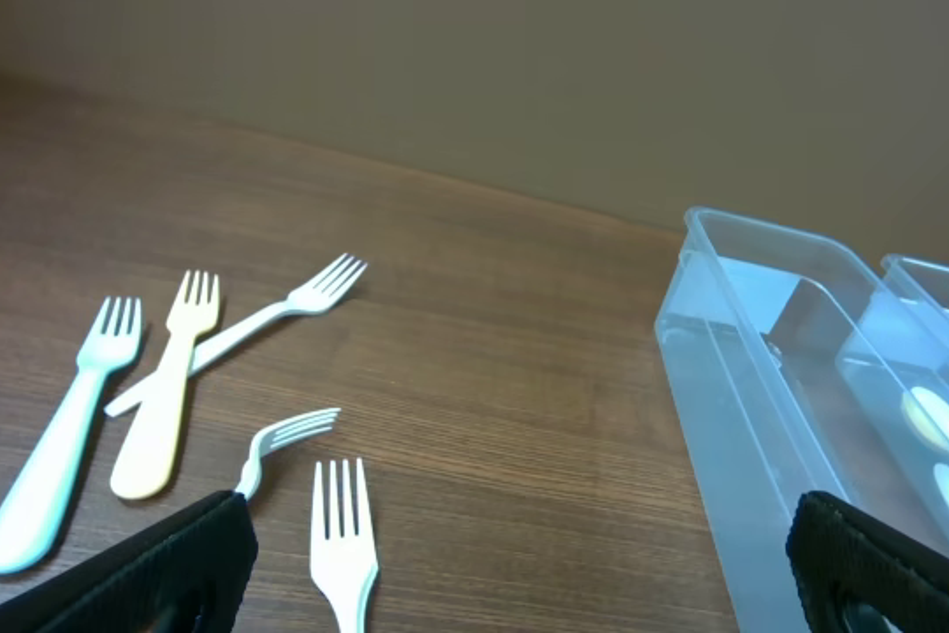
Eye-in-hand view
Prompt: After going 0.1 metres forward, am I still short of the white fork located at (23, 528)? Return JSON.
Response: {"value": false}

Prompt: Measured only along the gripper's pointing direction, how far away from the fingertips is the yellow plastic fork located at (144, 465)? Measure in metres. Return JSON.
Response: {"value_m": 0.124}

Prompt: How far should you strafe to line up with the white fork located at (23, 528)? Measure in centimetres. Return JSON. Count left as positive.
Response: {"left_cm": 19.1}

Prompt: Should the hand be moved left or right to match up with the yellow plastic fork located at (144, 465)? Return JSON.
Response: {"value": "left"}

